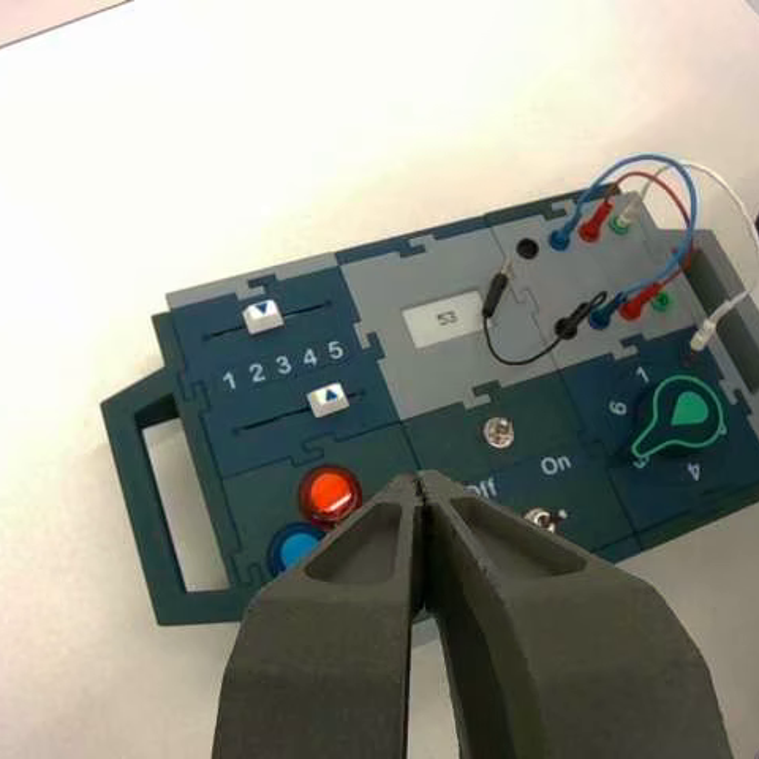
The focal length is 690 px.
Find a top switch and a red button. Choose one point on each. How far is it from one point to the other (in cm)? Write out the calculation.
Top switch: pixel (260, 315), depth ≈ 37.4 cm
Red button: pixel (331, 489), depth ≈ 34.5 cm
Gap across the image ≈ 9.9 cm
Depth gap = 37.4 − 34.5 = 2.9 cm
Distance = √(gap across the image² + depth gap²) = √(9.9² + 2.9²) = 10.3 cm
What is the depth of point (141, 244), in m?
0.483
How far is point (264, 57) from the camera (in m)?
0.555
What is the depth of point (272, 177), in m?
0.517
